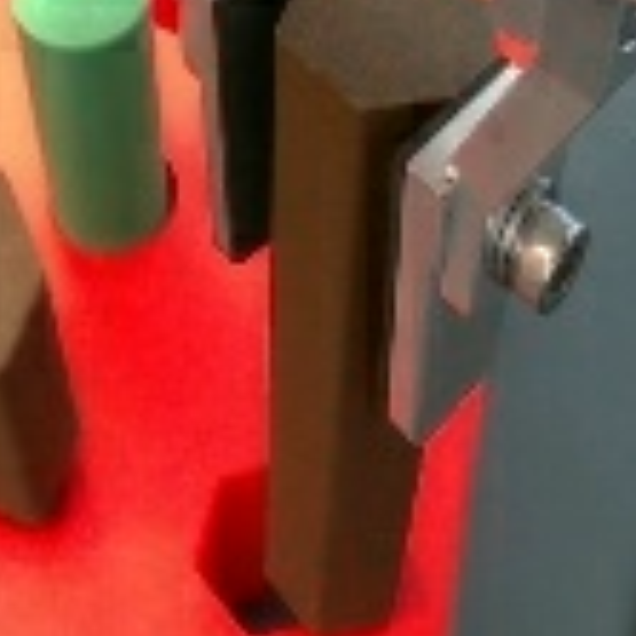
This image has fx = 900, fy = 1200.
> Depth of the spot at pixel [621, 100] from the viewer?
about 14.3 in
> Depth of the spot at pixel [111, 329] from the viewer?
about 9.1 in
> Depth of the spot at pixel [174, 415] from the viewer?
about 8.6 in
> Depth of the spot at pixel [226, 134] from the viewer?
about 5.9 in
> Depth of the spot at pixel [375, 140] from the viewer?
about 5.0 in
> Depth of the spot at pixel [37, 60] from the viewer?
about 8.3 in
> What distance is the spot at pixel [501, 272] from the camera at?
about 4.7 in
